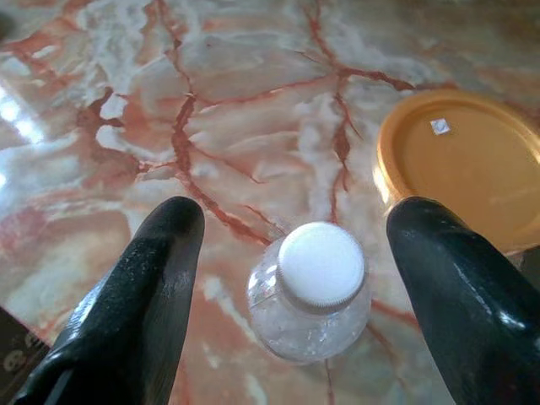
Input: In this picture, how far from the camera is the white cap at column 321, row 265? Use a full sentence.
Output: In camera coordinates, the white cap at column 321, row 265 has a depth of 10.9 centimetres.
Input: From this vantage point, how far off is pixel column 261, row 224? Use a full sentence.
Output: In camera coordinates, pixel column 261, row 224 has a depth of 26.3 centimetres.
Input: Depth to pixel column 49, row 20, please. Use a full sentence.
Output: The photo places pixel column 49, row 20 at a depth of 36.9 centimetres.
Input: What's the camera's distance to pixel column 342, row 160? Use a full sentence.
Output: Looking through the camera, pixel column 342, row 160 is about 29.4 centimetres away.
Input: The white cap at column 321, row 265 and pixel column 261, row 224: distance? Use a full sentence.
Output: Measured in 3D, the distance from the white cap at column 321, row 265 to pixel column 261, row 224 is 15.7 centimetres.
